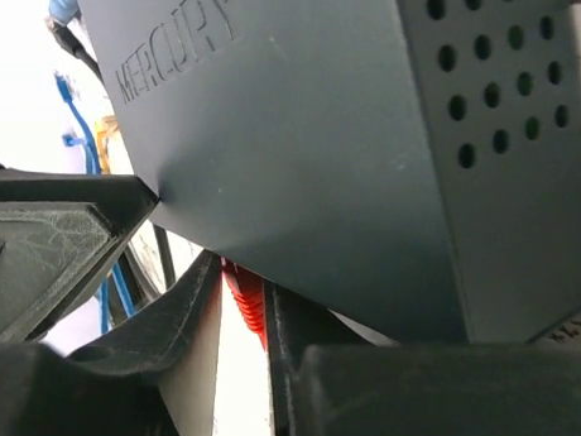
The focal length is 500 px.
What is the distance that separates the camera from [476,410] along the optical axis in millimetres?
32

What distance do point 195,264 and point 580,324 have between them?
8.6 cm

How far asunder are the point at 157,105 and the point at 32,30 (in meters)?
0.545

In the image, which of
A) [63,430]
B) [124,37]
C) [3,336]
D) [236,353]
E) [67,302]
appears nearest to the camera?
[63,430]

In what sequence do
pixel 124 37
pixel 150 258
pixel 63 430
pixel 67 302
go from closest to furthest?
pixel 63 430
pixel 124 37
pixel 67 302
pixel 150 258

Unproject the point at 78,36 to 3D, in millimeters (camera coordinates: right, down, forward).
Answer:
(-143, -123, 322)

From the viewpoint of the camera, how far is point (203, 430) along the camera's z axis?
0.100m

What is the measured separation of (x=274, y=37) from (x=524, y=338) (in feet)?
0.167

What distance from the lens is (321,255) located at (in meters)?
0.084

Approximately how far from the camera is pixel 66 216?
13.8 cm

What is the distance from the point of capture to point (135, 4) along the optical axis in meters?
0.111

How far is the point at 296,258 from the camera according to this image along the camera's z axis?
3.69 inches

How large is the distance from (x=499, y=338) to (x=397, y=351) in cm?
3.4

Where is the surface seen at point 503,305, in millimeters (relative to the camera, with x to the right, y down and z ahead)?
(26, 10, 62)

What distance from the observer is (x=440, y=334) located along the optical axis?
67 mm

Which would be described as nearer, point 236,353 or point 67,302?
point 67,302

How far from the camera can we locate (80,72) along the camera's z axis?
39.0 cm

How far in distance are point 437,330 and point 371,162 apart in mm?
24

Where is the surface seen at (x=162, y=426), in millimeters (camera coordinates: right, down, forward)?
(-16, 26, 61)

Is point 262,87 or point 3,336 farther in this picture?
point 3,336

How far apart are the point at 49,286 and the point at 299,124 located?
0.110m

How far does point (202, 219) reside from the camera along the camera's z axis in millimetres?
131
